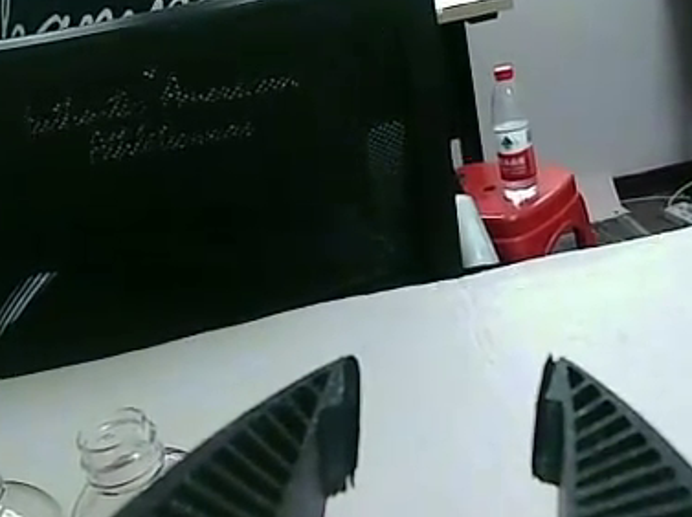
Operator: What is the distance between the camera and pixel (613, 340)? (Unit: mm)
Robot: It's about 437 millimetres away.
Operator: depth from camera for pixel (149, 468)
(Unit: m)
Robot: 0.224 metres from the camera.
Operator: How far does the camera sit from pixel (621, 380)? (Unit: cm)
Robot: Its depth is about 40.7 centimetres.
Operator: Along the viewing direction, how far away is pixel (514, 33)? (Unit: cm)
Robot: About 198.7 centimetres from the camera.
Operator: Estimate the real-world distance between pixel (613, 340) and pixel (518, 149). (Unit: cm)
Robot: ~120.9 centimetres
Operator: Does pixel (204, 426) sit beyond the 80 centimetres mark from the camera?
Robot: no
